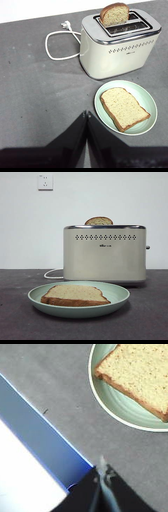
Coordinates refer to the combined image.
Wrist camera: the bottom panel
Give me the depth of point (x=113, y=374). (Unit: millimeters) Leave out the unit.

405

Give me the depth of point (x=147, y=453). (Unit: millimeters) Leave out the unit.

382

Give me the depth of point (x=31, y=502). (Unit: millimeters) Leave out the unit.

420

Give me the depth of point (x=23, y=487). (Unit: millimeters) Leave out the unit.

429

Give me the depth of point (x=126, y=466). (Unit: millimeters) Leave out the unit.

387

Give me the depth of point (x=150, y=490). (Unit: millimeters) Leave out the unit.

368

